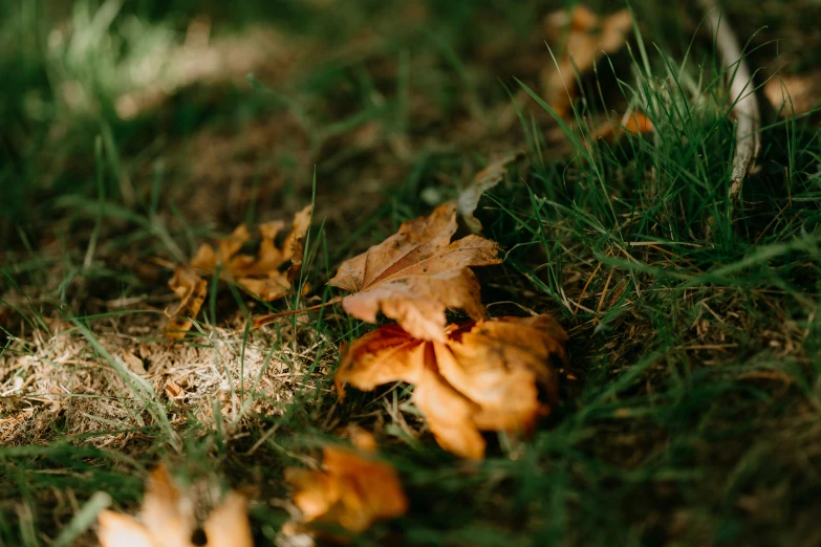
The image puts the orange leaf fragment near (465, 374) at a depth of 315 millimetres.
